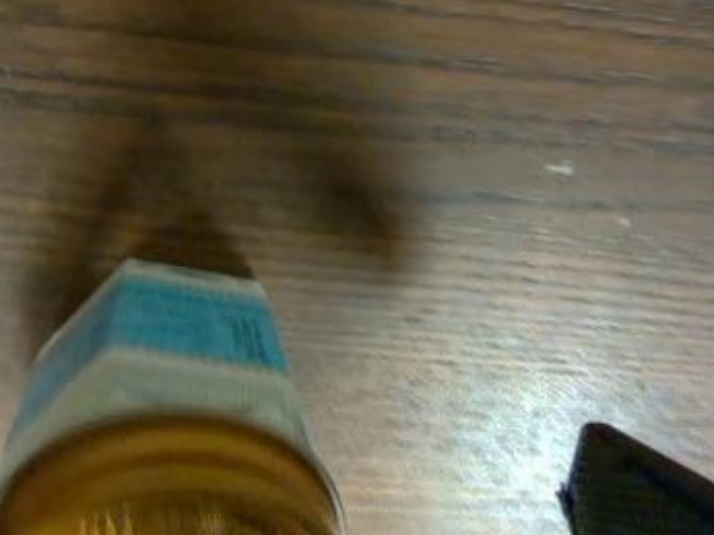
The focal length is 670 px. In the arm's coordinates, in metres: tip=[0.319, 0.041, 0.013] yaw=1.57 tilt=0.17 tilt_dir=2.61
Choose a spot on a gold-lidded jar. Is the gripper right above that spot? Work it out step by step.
Gold-lidded jar: pixel (172, 505)
Where the gripper would land: (242, 376)
Gap right in the image ≈ -0.010 m
Gap up in the image ≈ 0.017 m, ignoring height (the point only appears below the landing spot because of the viewpoint)
Image right, in the arm's axes = (cos(yaw), sin(yaw)) = (cos(1.57), sin(1.57)) = (0.001, 1.000)
Image up, in the arm's axes = (-sin(yaw), cos(yaw)) = (-1.000, 0.001)
Move = gap right × image right + gap up × image up = -0.010 × (0.001, 1.000) + 0.017 × (-1.000, 0.001) = (-0.017, -0.010) m
Target = tip + move = (0.319, 0.041) + (-0.017, -0.010) = (0.302, 0.031) m
Distance to move = √((-0.017)² + (-0.010)²) = 0.01972 m
Lined up (within 0.02 m)? 0.01972 < 0.02, so yes
